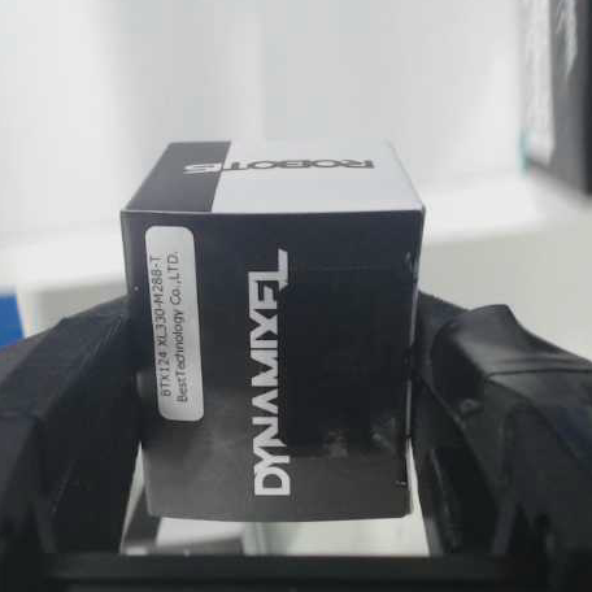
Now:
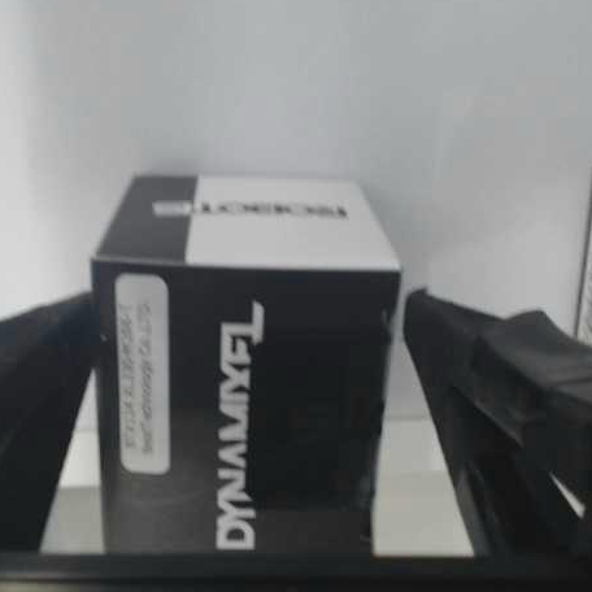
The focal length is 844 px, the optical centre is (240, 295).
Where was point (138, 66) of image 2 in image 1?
out of view
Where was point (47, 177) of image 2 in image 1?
[98, 18]
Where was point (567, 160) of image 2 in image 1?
out of view
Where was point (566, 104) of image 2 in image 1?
out of view
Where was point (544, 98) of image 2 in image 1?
out of view
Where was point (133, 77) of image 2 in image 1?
out of view
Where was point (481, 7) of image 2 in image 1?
out of view
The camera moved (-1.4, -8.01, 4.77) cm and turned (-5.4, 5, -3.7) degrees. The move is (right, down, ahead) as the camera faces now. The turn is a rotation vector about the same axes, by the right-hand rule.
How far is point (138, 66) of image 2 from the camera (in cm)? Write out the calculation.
Match in image 1: out of view, so can't triangulate
Depth by eye ≈ 17.4 cm
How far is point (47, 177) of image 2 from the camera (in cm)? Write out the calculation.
Match in image 1: (98, 18)
Lens distortion: small
With the camera's turn undone = (98, 18) rotated by (5.4, -5, 3.7) degrees = (36, -91)
Parallax in y = -91 - 177 = -268 px
Pixels from centre = -91 - 295 = -386 px
Depth = (focal length * move down - pixels from centre * move ahead) / parallax = (844 * (-8.01) - (-386) * 4.77) / (-268) = (-6760.44 - (-1841.22)) / (-268) = -4919.22 / (-268) = 18.4 cm
